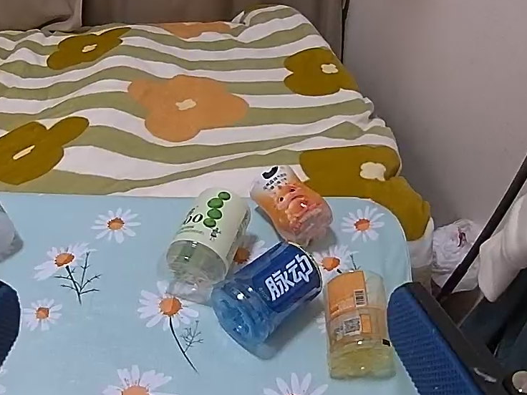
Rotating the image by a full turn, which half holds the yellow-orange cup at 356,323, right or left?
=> right
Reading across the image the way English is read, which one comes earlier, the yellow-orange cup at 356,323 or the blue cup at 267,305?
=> the blue cup
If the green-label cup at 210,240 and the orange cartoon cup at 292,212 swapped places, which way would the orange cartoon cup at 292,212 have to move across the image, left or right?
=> left
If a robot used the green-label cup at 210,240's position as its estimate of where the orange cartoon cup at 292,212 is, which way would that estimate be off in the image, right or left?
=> left
